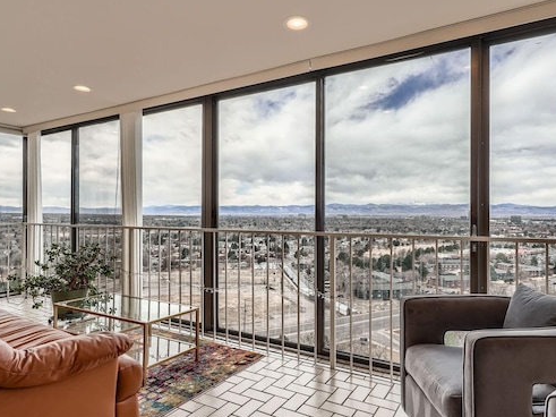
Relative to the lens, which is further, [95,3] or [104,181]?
[104,181]

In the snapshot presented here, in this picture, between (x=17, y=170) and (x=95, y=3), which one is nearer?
(x=95, y=3)

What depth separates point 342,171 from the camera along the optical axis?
2.98m

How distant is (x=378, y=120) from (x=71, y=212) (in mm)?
4348

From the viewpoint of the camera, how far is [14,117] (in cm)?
494

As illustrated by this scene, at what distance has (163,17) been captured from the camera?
233cm

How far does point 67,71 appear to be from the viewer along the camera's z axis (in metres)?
3.32

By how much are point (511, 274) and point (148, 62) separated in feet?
10.5

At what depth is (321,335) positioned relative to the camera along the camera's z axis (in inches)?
118

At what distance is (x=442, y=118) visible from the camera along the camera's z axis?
102 inches

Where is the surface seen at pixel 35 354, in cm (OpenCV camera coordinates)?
(-96, 58, 147)

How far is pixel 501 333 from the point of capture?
131 centimetres

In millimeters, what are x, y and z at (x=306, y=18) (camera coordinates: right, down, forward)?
(186, -1224, 2308)

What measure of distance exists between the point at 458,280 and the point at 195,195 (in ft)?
8.71

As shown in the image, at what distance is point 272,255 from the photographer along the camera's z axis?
3.20 meters

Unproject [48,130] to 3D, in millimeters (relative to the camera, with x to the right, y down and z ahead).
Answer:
(-3341, -1130, 5413)

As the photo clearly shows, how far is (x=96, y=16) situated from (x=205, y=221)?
6.51 ft

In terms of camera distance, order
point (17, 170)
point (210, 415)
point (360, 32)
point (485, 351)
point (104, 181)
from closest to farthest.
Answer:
point (485, 351)
point (210, 415)
point (360, 32)
point (104, 181)
point (17, 170)

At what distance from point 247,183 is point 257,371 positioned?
1.70 metres

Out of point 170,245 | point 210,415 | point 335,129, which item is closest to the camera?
point 210,415

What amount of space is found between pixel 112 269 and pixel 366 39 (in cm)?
364

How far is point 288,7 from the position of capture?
2.18 meters

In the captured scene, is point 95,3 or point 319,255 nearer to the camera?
point 95,3
